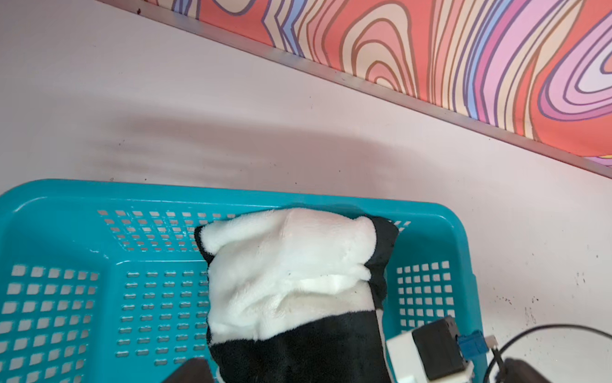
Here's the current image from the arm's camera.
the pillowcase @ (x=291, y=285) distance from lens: 249 mm.
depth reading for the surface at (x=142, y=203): 237 mm.
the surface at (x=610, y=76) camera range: 362 mm.
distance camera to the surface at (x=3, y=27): 362 mm.
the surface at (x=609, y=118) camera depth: 422 mm.
